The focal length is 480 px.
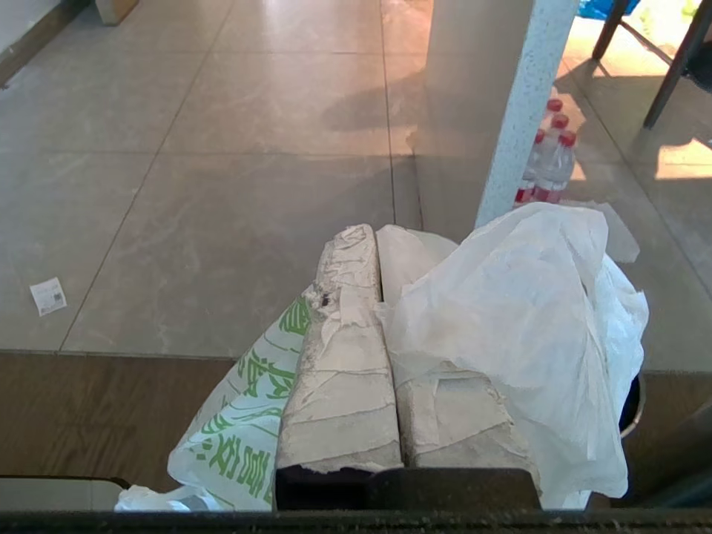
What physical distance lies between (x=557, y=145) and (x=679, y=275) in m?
0.380

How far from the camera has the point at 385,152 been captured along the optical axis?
1255 mm

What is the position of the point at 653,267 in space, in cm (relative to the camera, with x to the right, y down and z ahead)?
(63.2, 0.0, 104.5)

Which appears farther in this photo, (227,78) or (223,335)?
(227,78)

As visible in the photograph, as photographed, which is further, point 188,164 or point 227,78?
point 227,78

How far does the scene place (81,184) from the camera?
1.137 meters

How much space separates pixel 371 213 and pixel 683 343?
0.659 m

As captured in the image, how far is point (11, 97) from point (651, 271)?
5.909 feet

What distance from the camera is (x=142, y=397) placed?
0.775 meters

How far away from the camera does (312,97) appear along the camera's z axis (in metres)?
1.443

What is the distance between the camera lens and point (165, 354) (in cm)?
82.9

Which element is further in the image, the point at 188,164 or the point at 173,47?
the point at 173,47

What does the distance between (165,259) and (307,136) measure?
539mm

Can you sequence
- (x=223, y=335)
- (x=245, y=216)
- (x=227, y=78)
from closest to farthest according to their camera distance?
(x=223, y=335) < (x=245, y=216) < (x=227, y=78)

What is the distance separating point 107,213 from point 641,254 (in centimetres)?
119.7

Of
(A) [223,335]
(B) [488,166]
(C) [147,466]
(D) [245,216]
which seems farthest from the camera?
(D) [245,216]

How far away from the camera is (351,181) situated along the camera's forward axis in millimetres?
1173

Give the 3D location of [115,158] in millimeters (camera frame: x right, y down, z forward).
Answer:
(-624, -282, 1212)

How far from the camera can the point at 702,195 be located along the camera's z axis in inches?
48.24

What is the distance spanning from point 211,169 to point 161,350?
529mm

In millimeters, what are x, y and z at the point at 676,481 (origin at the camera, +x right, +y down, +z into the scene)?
(390, 262, 598)

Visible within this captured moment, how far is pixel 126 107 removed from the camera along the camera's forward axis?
138.7cm

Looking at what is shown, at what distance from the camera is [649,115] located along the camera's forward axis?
55.28 inches
